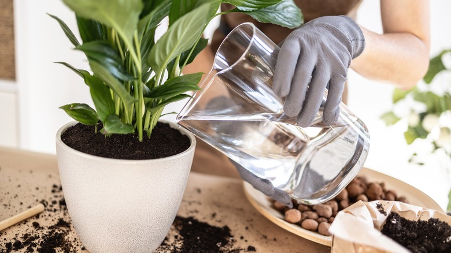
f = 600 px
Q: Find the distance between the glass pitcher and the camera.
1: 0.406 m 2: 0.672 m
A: 2
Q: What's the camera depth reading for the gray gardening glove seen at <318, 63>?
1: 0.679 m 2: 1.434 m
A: 1
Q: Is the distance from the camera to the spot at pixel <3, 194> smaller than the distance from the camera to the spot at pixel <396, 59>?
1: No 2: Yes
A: 2
